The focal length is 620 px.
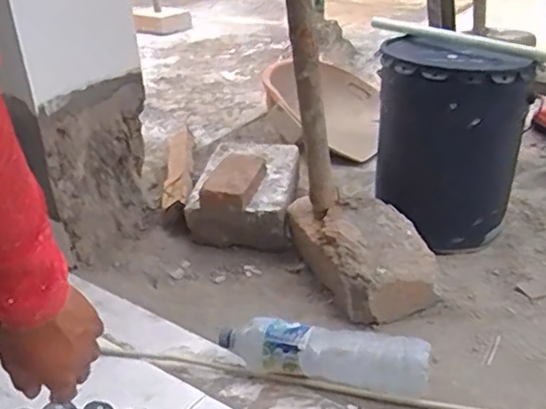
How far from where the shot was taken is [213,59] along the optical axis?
2767 mm

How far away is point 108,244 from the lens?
1.29 meters

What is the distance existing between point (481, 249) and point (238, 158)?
0.55 meters

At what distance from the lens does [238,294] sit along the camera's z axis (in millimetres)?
1139

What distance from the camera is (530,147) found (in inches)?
64.39

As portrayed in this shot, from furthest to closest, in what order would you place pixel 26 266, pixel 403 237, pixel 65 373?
pixel 403 237 > pixel 65 373 > pixel 26 266

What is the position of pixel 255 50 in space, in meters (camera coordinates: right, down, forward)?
(-0.082, -0.715, 2.844)

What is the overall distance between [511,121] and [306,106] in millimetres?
372

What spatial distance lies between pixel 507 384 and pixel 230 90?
5.183 ft

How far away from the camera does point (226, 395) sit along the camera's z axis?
0.92 meters

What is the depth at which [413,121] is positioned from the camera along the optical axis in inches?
45.60

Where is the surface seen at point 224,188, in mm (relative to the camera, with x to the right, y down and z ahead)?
(-95, -31, 1206)

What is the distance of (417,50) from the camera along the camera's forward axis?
1.24m

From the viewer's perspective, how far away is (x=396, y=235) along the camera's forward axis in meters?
1.05

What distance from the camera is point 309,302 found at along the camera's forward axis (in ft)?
3.70

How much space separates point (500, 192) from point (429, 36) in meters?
0.34

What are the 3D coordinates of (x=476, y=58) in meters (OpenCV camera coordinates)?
(0.379, -0.273, 1.133)

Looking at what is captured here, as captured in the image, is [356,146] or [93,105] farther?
[356,146]

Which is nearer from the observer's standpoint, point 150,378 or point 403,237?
point 150,378

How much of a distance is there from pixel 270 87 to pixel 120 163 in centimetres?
58.8

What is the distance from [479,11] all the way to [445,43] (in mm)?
1295

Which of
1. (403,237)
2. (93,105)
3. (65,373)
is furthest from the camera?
(93,105)

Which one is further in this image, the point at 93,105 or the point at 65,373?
the point at 93,105
